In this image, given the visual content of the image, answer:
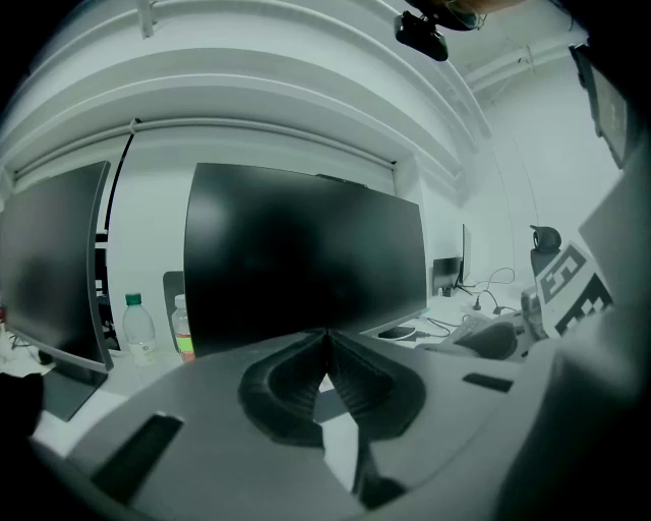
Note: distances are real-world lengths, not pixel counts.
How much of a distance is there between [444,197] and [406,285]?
1315 mm

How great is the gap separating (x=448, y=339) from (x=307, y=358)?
501mm

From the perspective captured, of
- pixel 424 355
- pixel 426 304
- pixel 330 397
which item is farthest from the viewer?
pixel 426 304

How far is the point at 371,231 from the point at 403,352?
266 mm

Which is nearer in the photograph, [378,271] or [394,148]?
[378,271]

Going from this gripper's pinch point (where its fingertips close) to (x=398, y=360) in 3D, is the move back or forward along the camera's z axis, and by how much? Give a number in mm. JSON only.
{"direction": "back", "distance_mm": 49}

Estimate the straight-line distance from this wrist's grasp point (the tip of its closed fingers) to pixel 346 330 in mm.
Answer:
175

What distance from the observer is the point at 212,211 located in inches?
7.21

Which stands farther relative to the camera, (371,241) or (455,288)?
(455,288)

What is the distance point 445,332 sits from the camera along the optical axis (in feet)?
1.437

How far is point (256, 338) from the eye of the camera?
19.9 centimetres

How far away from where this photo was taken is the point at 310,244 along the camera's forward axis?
24.6cm

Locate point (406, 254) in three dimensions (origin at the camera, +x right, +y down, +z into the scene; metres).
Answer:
(0.198, -0.008, 0.354)

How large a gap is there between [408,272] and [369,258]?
5.26 inches

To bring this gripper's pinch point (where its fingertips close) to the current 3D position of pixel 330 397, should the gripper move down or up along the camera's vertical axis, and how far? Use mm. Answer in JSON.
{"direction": "down", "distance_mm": 213}

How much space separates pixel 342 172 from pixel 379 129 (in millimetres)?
374

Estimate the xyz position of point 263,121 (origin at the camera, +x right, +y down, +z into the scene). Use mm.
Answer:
(-329, -724, 620)

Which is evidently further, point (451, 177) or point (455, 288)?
point (451, 177)

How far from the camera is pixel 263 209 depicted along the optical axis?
216mm

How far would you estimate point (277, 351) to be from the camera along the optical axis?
0.071 m

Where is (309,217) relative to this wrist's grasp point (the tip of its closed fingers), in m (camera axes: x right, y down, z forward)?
(-0.035, -0.121, 0.138)

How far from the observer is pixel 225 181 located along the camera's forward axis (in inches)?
7.56

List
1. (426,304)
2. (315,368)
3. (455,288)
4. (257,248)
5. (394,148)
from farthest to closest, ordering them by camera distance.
(455,288) → (394,148) → (426,304) → (257,248) → (315,368)

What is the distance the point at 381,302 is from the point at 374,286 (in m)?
0.042

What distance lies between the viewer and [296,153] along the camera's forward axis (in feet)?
2.387

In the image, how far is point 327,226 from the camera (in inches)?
10.26

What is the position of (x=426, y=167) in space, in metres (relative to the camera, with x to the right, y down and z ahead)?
(0.816, -0.738, 1.009)
